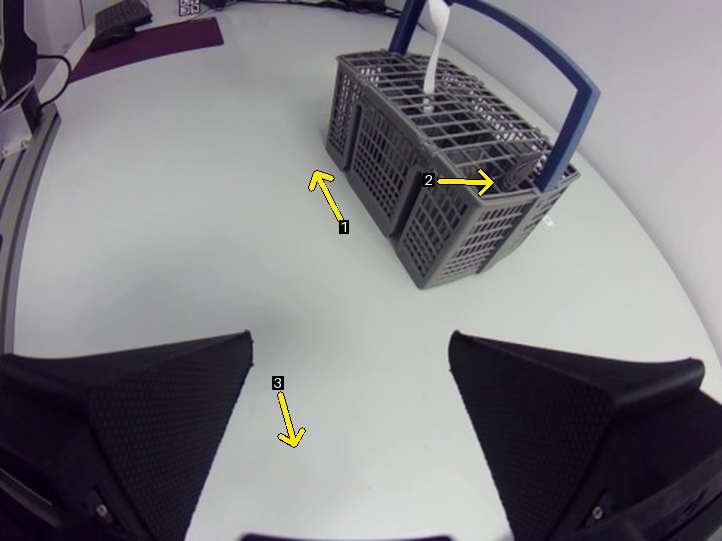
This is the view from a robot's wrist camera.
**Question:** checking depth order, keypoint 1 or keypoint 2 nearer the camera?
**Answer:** keypoint 2

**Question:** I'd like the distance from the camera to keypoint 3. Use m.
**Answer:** 0.212

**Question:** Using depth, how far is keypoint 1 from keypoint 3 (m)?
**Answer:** 0.270

